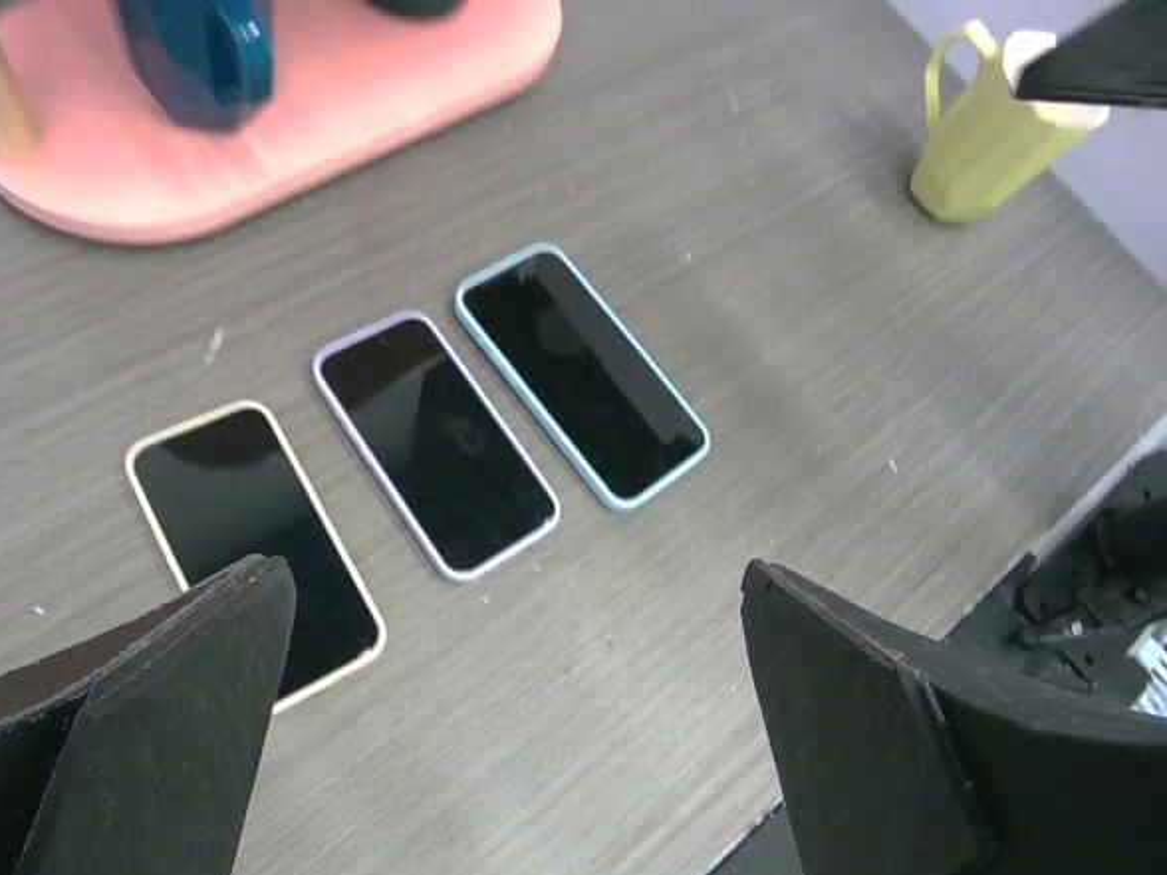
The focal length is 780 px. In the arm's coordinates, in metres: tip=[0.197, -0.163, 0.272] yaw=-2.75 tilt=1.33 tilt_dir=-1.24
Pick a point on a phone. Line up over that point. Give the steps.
Phone: at (528, 308)
Going straight down, the gripper lands at: (409, 741)
Error right in the picture ≈ 0.055 m
Error up in the picture ≈ 0.248 m
Picture right, in the arm's axes = (cos(yaw), sin(yaw)) = (cos(-2.75), sin(-2.75)) = (-0.924, -0.382)
Picture up, in the arm's axes = (-sin(yaw), cos(yaw)) = (0.382, -0.924)
Move = error right · picture right + error up · picture up = 0.055 · (-0.924, -0.382) + 0.248 · (0.382, -0.924) = (0.044, -0.250) m
Target = tip + move = (0.197, -0.163) + (0.044, -0.250) = (0.241, -0.413) m
Length of the move = √(0.044² + (-0.250)²) = 0.254 m
Already lined up (within 0.02 m)? 0.254 ≥ 0.02, so no
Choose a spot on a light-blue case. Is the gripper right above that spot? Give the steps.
Light-blue case: at (517, 258)
Going straight down, the gripper lands at: (409, 741)
Error right in the picture ≈ 0.048 m
Error up in the picture ≈ 0.285 m
Picture right, in the arm's axes = (cos(yaw), sin(yaw)) = (cos(-2.75), sin(-2.75)) = (-0.924, -0.382)
Picture up, in the arm's axes = (-sin(yaw), cos(yaw)) = (0.382, -0.924)
Move = error right · picture right + error up · picture up = 0.048 · (-0.924, -0.382) + 0.285 · (0.382, -0.924) = (0.065, -0.282) m
Target = tip + move = (0.197, -0.163) + (0.065, -0.282) = (0.262, -0.445) m
Length of the move = √(0.065² + (-0.282)²) = 0.289 m
Lined up (within 0.02 m)? 0.289 ≥ 0.02, so no
